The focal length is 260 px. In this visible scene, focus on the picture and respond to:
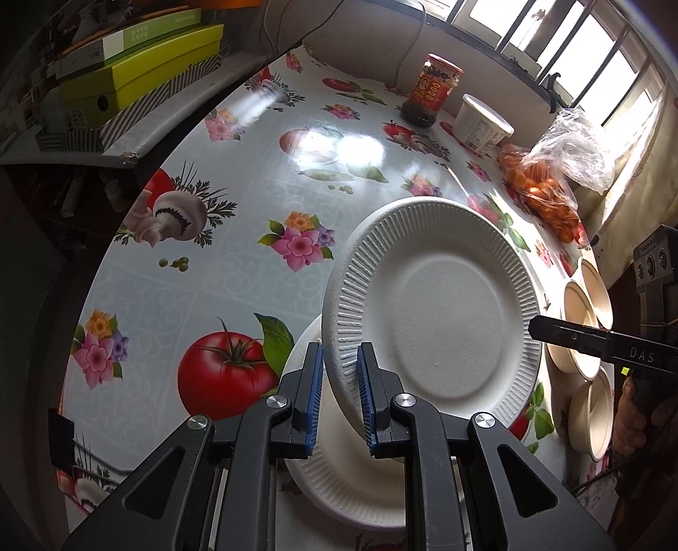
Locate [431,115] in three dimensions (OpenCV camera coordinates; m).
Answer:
(0.162, -0.291, 0.357)

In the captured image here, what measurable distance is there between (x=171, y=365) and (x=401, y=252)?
0.164 m

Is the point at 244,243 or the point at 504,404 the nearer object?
the point at 504,404

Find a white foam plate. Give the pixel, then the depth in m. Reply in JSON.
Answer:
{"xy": [432, 305], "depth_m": 0.154}

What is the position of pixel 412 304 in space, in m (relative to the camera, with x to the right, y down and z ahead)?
(0.045, 0.012, 0.151)

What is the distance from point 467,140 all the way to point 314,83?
300 mm

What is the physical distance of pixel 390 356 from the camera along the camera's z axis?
138 millimetres

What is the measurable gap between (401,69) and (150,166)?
0.558 meters

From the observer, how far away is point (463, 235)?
0.558ft

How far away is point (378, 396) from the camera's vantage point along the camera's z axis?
0.268 ft

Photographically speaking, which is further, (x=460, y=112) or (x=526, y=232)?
(x=460, y=112)

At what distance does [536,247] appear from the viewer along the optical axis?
1.066 ft

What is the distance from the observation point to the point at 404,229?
156mm

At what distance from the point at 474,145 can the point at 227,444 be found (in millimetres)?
541

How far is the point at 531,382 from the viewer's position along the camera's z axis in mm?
142

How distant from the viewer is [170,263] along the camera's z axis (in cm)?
16.6

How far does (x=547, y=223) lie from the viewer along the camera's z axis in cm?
39.0

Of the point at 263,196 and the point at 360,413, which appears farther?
the point at 263,196
